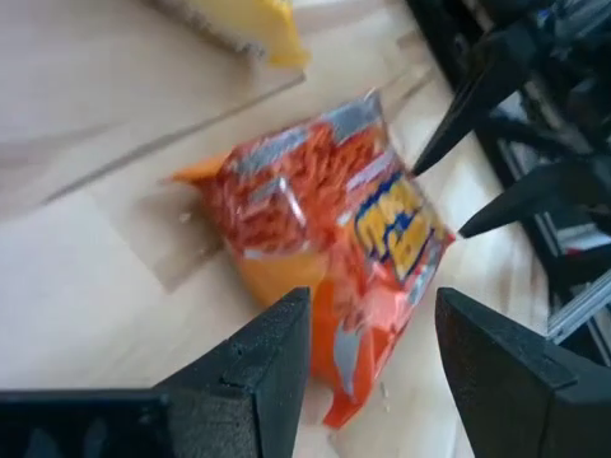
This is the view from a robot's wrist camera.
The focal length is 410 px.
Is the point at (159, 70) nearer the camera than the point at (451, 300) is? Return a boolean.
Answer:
False
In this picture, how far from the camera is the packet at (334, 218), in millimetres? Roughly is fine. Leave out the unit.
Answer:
161
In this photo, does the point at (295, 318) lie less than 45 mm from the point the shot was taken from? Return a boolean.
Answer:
False
